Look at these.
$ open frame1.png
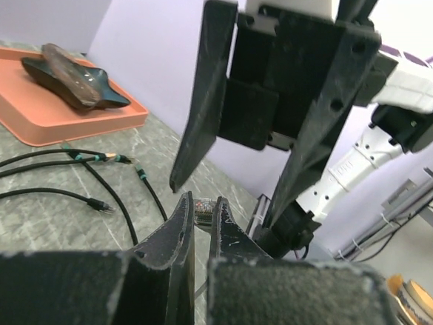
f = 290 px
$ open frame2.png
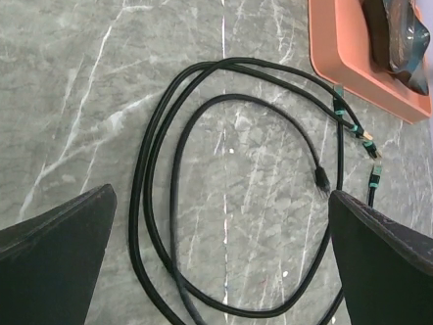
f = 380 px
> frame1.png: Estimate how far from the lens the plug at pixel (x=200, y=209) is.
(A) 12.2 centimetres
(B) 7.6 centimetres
A
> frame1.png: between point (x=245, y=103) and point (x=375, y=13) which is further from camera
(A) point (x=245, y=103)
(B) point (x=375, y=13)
B
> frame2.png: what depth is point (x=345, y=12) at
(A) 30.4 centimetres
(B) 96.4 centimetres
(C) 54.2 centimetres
C
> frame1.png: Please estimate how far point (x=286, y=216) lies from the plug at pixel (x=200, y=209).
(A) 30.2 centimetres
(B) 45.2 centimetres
B
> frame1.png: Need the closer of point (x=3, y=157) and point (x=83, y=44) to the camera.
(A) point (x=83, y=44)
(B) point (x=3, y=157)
B
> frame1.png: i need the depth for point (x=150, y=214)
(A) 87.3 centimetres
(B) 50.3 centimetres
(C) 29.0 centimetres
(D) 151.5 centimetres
B
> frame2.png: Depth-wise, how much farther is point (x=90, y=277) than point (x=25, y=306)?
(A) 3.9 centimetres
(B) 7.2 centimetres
A
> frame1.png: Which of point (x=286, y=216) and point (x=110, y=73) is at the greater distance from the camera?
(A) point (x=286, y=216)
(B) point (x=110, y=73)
B
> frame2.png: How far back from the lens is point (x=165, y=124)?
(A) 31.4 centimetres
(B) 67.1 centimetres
A
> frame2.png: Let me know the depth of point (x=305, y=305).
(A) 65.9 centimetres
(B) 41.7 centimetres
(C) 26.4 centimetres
B
